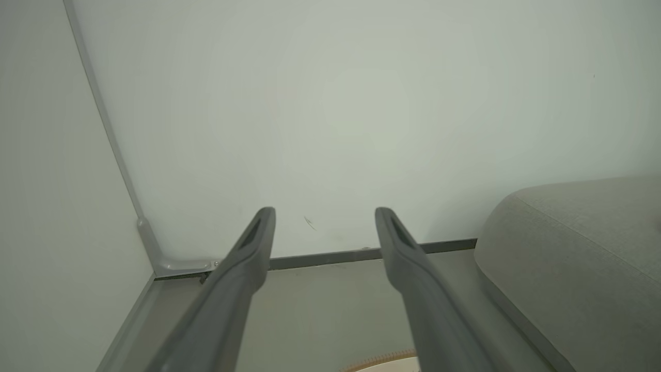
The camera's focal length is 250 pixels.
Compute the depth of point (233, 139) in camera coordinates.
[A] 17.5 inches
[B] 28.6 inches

B

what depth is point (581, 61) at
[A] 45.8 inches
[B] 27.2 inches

B

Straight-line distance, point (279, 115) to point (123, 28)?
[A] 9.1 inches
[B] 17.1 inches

B

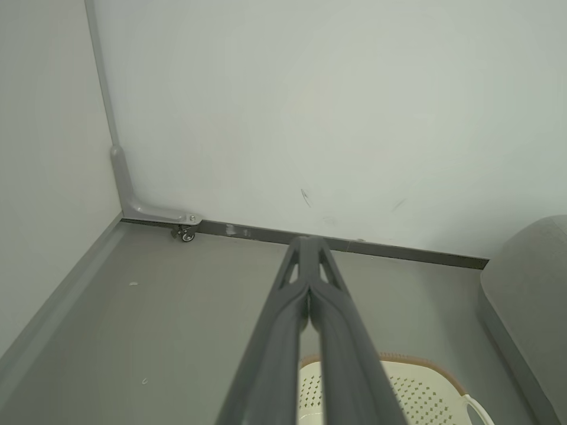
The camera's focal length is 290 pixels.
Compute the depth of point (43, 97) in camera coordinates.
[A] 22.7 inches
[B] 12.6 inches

A

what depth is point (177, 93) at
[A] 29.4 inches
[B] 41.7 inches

A

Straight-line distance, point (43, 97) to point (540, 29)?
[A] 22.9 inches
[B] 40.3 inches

B

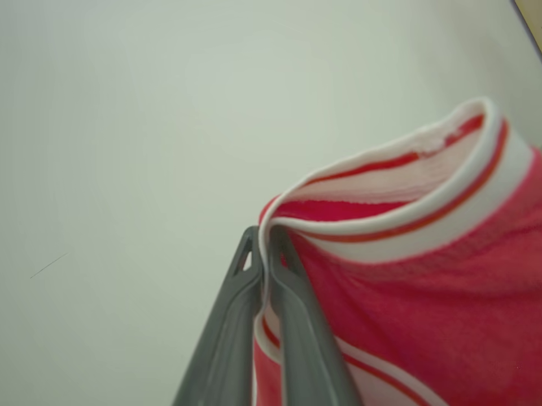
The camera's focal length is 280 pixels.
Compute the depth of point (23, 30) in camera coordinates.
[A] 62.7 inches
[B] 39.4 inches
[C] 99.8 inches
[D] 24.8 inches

D

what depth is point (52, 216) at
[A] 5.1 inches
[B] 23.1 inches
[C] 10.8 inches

B

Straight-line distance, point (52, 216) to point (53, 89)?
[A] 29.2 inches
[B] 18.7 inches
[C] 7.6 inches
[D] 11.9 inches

D

